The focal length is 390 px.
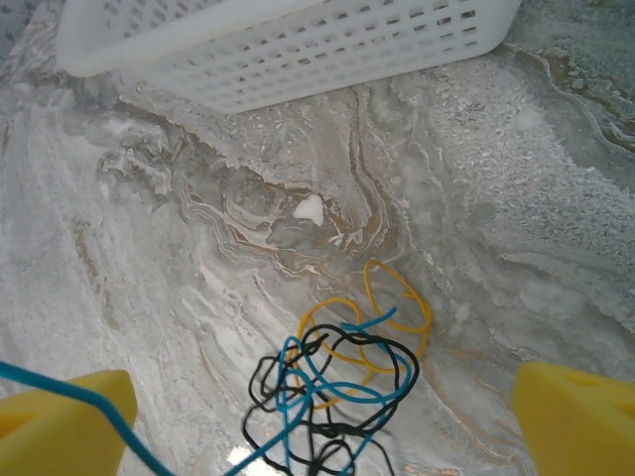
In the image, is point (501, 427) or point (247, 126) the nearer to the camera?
point (501, 427)

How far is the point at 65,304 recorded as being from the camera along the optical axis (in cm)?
30.3

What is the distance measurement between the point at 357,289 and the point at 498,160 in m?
0.099

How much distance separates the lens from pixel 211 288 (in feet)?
0.816

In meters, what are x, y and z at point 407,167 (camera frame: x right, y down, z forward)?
(0.050, -0.040, 0.218)

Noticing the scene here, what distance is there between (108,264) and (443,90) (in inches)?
10.51

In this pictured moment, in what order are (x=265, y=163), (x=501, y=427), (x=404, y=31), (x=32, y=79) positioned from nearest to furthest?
(x=501, y=427), (x=404, y=31), (x=265, y=163), (x=32, y=79)

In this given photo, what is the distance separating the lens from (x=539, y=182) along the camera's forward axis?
0.612 feet

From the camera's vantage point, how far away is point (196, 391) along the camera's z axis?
0.753 ft

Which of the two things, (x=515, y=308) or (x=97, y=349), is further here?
(x=97, y=349)

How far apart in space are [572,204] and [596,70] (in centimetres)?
7.3

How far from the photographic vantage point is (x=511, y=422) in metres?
0.162

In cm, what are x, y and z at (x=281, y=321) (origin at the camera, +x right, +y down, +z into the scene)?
(-2.1, 4.7, 22.1)

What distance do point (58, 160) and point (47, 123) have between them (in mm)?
64

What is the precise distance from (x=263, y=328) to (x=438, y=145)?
0.143m

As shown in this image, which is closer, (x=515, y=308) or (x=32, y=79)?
(x=515, y=308)

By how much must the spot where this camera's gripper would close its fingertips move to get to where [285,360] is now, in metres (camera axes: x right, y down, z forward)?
(-0.019, 0.031, 0.119)

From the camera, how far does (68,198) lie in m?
0.345

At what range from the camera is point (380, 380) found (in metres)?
0.189

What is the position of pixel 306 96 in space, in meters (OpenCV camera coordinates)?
(-0.009, -0.098, 0.266)

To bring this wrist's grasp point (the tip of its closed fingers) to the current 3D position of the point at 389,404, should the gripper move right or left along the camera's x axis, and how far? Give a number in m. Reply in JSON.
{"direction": "right", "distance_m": 0.033}

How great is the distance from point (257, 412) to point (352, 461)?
58 millimetres

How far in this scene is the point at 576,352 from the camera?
160 mm

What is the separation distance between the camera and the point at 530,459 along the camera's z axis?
15.6 centimetres

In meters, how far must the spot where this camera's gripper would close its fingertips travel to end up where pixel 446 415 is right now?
0.107

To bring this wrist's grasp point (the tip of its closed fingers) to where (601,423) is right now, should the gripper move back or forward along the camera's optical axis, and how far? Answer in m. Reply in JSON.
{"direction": "back", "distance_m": 0.027}

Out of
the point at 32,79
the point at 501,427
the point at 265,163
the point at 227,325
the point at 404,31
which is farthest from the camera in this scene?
the point at 32,79
